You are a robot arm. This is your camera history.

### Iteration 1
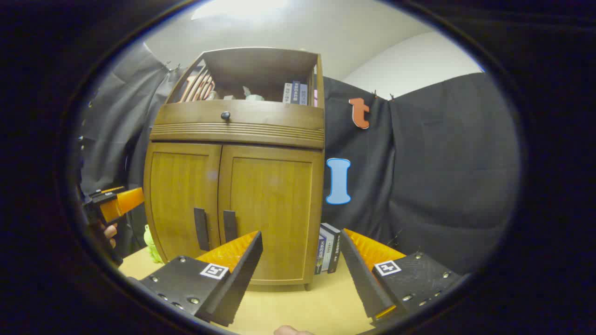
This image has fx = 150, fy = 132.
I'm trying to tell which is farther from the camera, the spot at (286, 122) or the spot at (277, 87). the spot at (277, 87)
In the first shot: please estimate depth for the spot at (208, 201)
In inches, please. approx. 13.5in

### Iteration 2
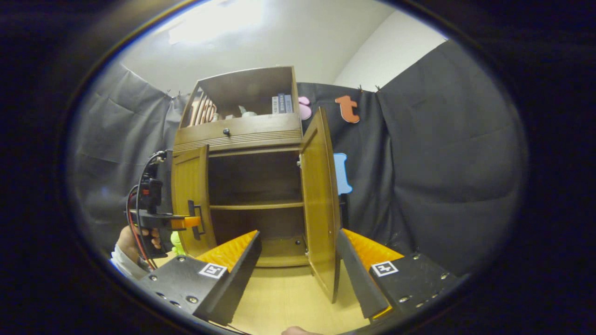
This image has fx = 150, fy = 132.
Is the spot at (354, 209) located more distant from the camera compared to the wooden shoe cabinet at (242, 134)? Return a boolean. true
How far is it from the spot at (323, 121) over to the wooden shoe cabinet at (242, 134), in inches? approx. 14.4in
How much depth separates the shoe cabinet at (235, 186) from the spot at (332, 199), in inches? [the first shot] approx. 24.4in
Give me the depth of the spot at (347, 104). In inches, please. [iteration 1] approx. 43.0in
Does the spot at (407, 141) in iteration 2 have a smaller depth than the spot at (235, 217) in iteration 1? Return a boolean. false
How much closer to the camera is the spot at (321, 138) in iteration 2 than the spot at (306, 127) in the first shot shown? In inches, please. 6.3in
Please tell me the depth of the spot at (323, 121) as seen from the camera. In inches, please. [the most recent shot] approx. 9.8in
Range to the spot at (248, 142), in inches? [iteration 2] approx. 19.8in
